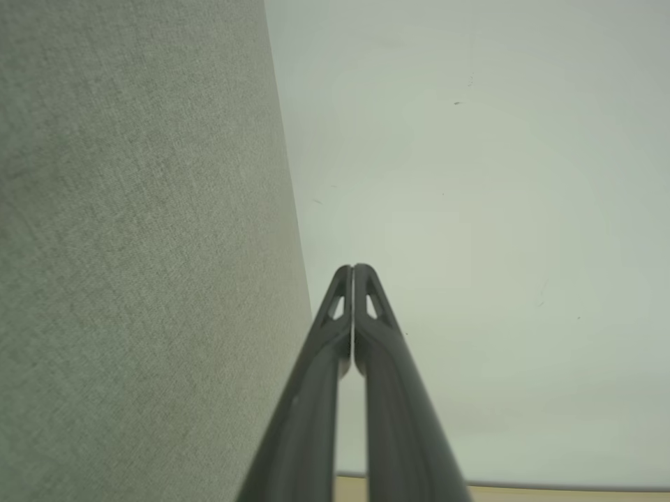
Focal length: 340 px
Which is the more faraway one, pixel column 550, row 275 or pixel column 485, row 21?
pixel column 550, row 275
Estimate the distance from the camera to pixel column 510, row 213.
about 56.2 cm
In this picture, how far from the camera is pixel column 481, row 325?
about 65.5 cm
Estimate the real-world distance between pixel column 317, row 213 and pixel column 559, row 367.
about 60.3 cm
What distance separates pixel column 559, row 367 from the camera?
about 68.0 cm
Looking at this photo, what's the depth of pixel column 594, row 161?
about 49.7 cm
Is the separation between pixel column 317, row 213 and the camera under 30 cm?
no
